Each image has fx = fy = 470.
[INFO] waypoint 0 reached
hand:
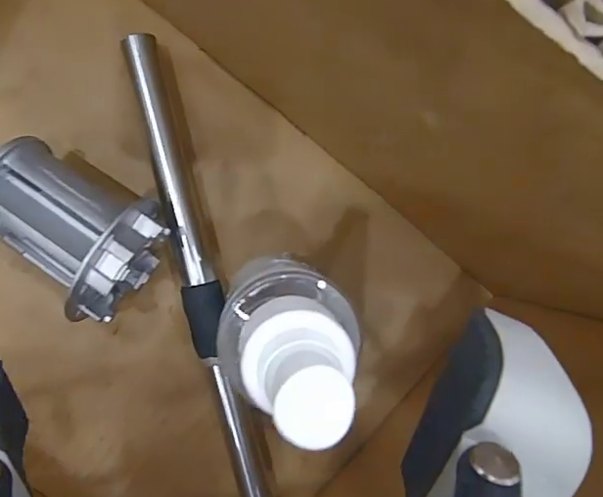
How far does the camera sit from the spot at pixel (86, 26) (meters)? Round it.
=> 0.20 m.
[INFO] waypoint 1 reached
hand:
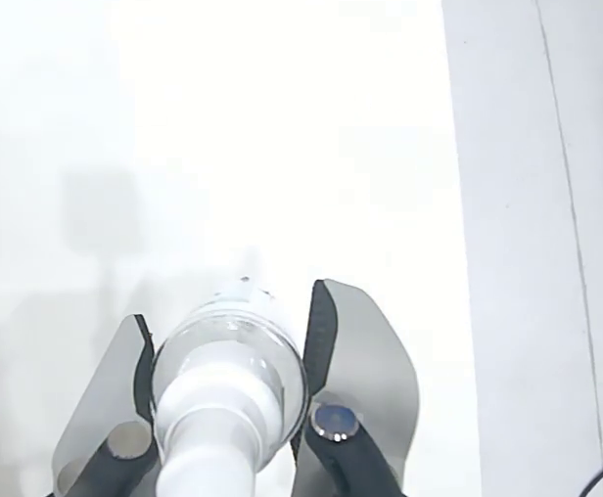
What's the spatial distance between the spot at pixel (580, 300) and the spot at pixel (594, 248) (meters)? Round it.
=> 0.10 m.
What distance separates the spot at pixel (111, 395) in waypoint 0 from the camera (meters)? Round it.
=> 0.22 m.
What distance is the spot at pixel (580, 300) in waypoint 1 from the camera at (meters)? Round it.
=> 0.91 m.
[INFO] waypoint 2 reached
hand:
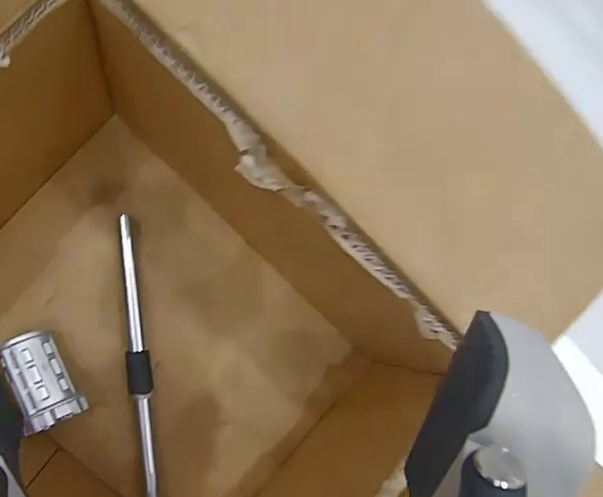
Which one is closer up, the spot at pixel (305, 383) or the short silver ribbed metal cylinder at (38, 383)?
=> The short silver ribbed metal cylinder at (38, 383).
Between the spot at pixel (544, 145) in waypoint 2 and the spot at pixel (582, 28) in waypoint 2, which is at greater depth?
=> The spot at pixel (582, 28) in waypoint 2.
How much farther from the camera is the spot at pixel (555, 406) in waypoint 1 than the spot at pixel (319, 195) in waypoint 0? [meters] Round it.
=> 0.66 m.
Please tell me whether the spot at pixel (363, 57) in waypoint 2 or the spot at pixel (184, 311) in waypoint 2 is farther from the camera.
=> The spot at pixel (184, 311) in waypoint 2.
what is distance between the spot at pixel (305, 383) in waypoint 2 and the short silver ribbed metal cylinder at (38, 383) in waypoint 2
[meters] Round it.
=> 0.20 m.
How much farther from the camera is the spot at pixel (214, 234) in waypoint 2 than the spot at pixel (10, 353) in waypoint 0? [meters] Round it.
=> 0.17 m.
